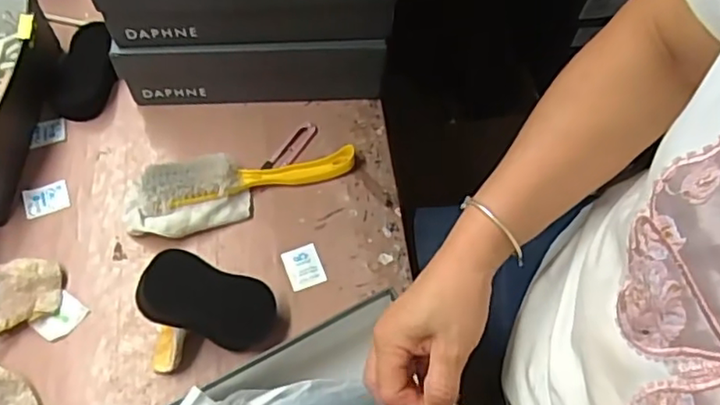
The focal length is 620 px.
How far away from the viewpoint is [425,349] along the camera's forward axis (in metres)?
0.421

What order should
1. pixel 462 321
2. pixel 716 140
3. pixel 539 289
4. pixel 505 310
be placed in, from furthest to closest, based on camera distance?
pixel 505 310 > pixel 539 289 > pixel 462 321 > pixel 716 140

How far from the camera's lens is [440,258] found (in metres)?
0.431

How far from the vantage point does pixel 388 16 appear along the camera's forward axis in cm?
64.0

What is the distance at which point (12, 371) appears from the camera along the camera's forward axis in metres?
0.583

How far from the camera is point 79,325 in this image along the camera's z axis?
614mm

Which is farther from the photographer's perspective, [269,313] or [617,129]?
[269,313]

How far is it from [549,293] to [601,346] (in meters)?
0.094

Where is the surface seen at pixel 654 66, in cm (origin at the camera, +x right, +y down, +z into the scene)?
(18.8, -8.7, 39.7)

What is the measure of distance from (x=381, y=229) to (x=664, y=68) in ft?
1.129

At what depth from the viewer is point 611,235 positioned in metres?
0.395

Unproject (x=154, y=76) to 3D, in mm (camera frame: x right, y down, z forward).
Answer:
(-230, -142, 699)

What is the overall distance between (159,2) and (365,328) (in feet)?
1.244

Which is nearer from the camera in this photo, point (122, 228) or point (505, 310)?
point (505, 310)

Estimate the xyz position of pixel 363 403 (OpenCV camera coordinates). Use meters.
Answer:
(0.003, 0.171, 0.530)

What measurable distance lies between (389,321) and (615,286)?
0.146m

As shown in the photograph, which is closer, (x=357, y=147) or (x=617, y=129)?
(x=617, y=129)

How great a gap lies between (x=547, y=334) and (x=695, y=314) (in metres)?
0.180

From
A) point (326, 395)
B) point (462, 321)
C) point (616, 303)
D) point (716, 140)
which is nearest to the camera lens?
point (716, 140)

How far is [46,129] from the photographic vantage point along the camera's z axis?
71.3cm

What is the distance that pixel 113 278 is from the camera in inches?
25.00

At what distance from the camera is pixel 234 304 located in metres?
0.586

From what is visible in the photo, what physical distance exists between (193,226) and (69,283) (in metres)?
0.136
